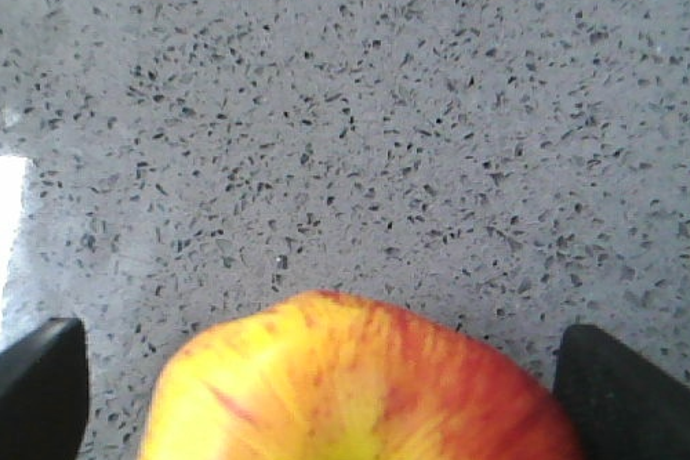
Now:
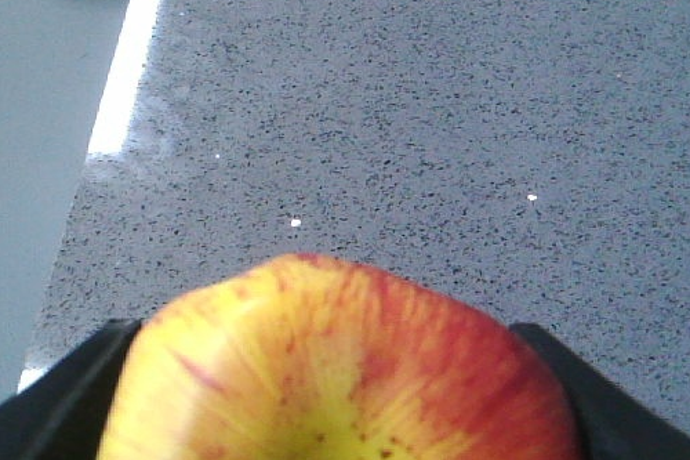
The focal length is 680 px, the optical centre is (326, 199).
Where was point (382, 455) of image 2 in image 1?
moved
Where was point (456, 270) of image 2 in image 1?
[600, 37]
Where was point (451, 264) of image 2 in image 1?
[591, 25]
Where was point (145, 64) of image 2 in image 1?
out of view
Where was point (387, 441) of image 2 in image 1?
moved
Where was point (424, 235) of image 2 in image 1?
out of view
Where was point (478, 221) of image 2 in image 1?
out of view
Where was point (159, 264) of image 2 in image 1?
out of view
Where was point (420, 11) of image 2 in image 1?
out of view
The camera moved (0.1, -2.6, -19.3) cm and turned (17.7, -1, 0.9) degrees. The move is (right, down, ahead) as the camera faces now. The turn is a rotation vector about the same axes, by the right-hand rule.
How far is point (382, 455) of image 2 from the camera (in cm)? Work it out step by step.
In image 1: it moved, so can't triangulate
Depth ≈ 8.1 cm
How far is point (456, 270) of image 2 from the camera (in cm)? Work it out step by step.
In image 1: (600, 37)
Lens distortion: small
Without the rotation = (600, 37) rotated by (-17.7, 1, -0.9) degrees = (606, 245)
Disparity in x = 606 - 456 = 150 px
Pixels from centre = 606 - 326 = 280 px
Depth = (focal length · move right - pixels from centre · move ahead) / disparity = (680 · 0.1 - 280 · (-19.3)) / 150 = (68 - (-5404)) / 150 = 5472 / 150 = 36.5 cm
